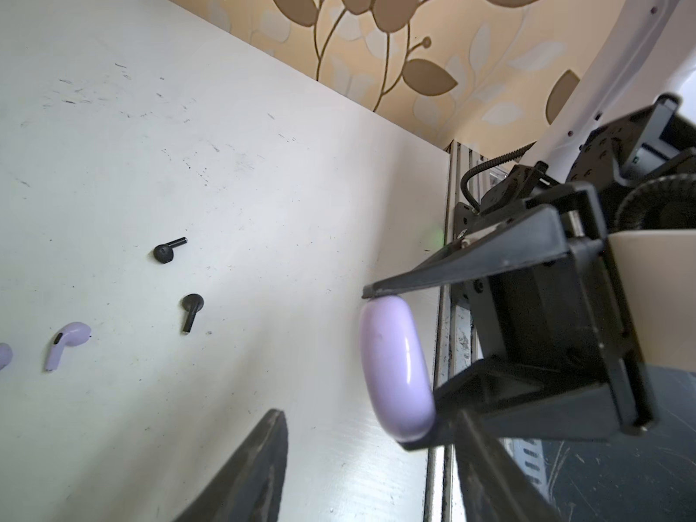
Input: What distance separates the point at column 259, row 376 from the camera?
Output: Approx. 10.2 inches.
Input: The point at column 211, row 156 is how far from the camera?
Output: Approx. 15.1 inches.
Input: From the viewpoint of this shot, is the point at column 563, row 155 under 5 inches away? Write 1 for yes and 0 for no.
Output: 0
